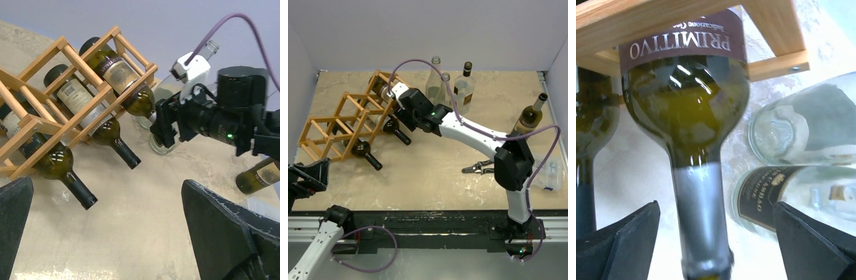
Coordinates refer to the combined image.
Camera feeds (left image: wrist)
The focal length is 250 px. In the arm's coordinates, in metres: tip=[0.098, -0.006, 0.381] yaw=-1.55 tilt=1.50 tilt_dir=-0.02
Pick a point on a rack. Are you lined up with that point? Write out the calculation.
Rack: pixel (14, 111)
Where the gripper would land if lowered straight down: (17, 278)
Error right in the picture ~ -0.070 m
Error up in the picture ~ 0.154 m
Picture right, in the arm's axes = (cos(yaw), sin(yaw)) = (cos(-1.55), sin(-1.55)) = (0.021, -1.000)
Picture up, in the arm's axes = (-sin(yaw), cos(yaw)) = (1.000, 0.021)
Move = error right * picture right + error up * picture up = -0.070 * (0.021, -1.000) + 0.154 * (1.000, 0.021) = (0.153, 0.073) m
Target = tip + move = (0.098, -0.006) + (0.153, 0.073) = (0.251, 0.067) m
Length of the move = sqrt(0.153**2 + 0.073**2) = 0.170 m
Lined up (within 0.02 m)? 0.170 >= 0.02, so no
